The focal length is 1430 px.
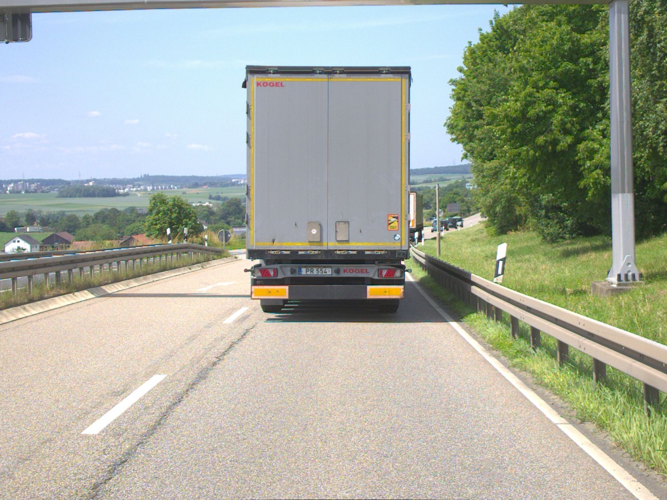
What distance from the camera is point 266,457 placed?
376 inches

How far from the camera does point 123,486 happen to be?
338 inches

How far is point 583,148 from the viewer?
45.2 meters

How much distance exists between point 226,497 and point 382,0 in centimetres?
2098

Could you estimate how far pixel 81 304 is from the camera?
27.4 meters

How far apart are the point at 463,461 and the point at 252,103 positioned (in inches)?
500

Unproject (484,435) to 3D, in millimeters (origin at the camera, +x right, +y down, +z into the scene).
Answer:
(1126, 1375, 10652)

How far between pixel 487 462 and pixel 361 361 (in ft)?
22.7

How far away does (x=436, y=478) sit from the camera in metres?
8.66

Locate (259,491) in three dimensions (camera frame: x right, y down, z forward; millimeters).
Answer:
(-434, 1397, 8331)

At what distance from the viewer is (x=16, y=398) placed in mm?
12766

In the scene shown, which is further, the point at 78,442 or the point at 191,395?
the point at 191,395

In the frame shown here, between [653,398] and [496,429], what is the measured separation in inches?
48.3

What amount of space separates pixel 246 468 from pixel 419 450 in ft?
4.76

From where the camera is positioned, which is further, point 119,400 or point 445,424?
point 119,400

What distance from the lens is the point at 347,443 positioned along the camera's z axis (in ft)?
33.5

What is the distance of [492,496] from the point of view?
8.19 metres

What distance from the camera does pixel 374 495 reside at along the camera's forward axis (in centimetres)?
823

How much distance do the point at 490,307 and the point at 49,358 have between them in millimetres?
8328

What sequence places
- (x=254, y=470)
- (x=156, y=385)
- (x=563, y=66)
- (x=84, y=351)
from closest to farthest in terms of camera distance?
(x=254, y=470) < (x=156, y=385) < (x=84, y=351) < (x=563, y=66)

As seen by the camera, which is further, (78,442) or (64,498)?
(78,442)

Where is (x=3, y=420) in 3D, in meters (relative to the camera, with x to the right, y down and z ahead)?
(-2.63, 1.35, 11.38)

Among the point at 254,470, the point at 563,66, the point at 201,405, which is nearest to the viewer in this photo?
the point at 254,470
